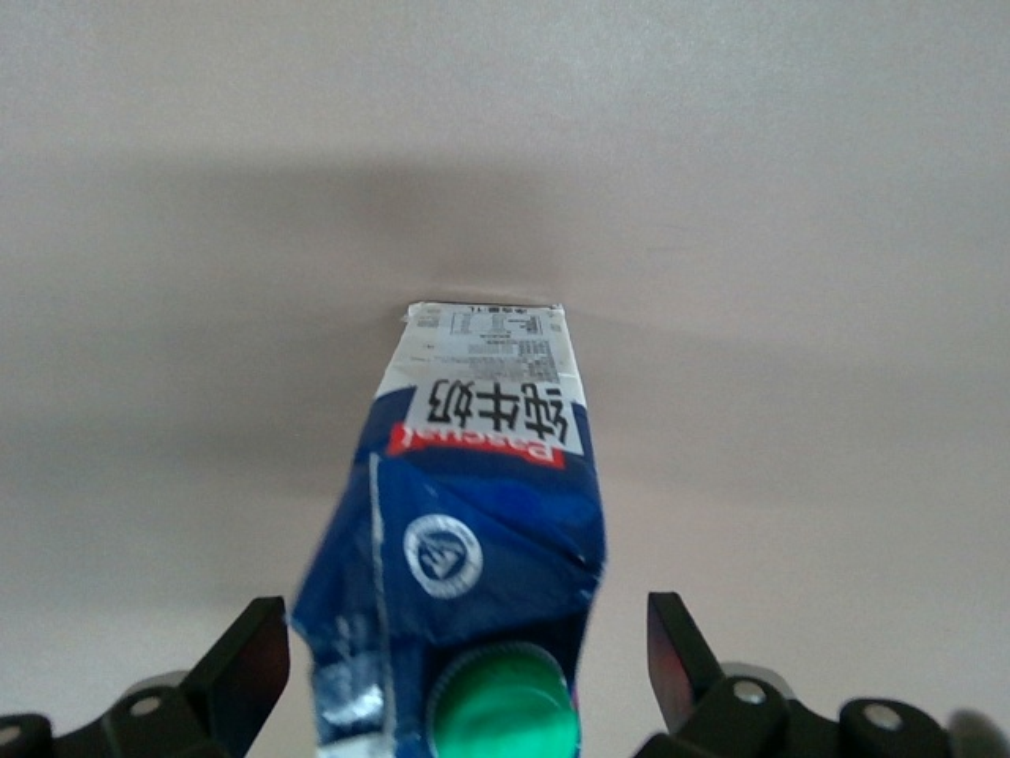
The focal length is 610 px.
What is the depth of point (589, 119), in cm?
26.3
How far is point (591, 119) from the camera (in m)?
0.26
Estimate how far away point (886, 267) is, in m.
0.29
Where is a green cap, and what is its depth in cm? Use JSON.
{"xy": [501, 711], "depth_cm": 12.3}
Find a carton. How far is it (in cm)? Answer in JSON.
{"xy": [482, 491], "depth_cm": 14.4}
